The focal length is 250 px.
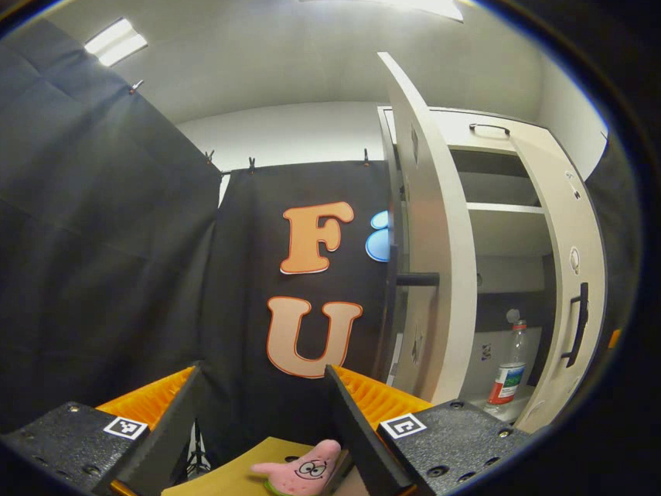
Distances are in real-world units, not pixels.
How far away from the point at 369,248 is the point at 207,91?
1.916m

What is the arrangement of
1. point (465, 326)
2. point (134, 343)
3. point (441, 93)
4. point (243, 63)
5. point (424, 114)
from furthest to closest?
1. point (441, 93)
2. point (243, 63)
3. point (134, 343)
4. point (424, 114)
5. point (465, 326)

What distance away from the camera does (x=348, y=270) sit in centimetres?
91.5

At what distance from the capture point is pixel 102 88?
0.322m

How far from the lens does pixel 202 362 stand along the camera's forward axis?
0.766 metres

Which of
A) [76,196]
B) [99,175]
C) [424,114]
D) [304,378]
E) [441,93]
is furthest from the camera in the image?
[441,93]

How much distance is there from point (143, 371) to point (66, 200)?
0.591 metres

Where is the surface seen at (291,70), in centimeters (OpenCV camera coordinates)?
(-16.5, -147.2, 136.6)

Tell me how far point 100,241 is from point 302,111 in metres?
1.705

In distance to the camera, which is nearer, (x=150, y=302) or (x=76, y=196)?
(x=76, y=196)

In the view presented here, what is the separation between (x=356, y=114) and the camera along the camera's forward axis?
1.530 m

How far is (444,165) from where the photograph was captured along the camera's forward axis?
6.40 inches

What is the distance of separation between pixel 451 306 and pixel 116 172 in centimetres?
76.4

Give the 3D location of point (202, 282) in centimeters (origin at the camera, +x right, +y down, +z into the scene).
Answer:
(-49.5, 16.0, 86.8)

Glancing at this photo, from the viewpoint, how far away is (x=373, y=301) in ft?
2.840

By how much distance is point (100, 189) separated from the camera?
1.318 feet

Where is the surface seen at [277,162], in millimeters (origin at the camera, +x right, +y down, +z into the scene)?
(-249, -496, 1176)

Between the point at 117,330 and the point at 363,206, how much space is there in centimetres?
98.4

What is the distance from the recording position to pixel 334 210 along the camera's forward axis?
1.003m

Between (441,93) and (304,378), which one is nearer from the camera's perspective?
(304,378)

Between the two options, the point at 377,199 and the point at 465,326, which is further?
the point at 377,199

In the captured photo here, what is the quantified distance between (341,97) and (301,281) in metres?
1.696

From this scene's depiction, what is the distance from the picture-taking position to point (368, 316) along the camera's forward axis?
2.798 feet
